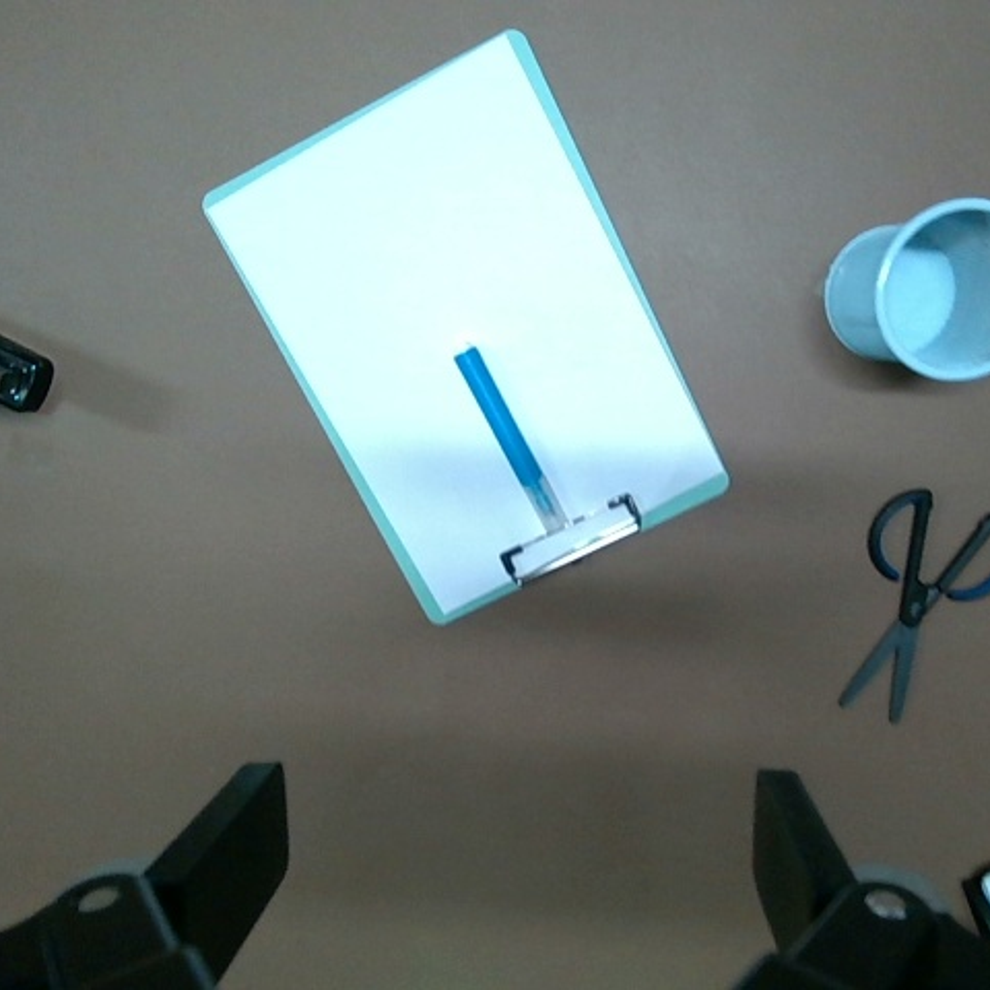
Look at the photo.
[request] Along the hand's own axes, what displacement gets it to the clipboard at 436,227?
[reply] 7.5 centimeters to the left, 18.8 centimeters up and 35.3 centimeters forward in the gripper frame.
[request] Does the end effector need a leftward or rightward shift to align with the blue marker at 473,366?
[reply] Left, judging by the image.
[request] how much further forward from fingertips to the blue marker at 473,366
[reply] Roughly 34.9 centimeters.
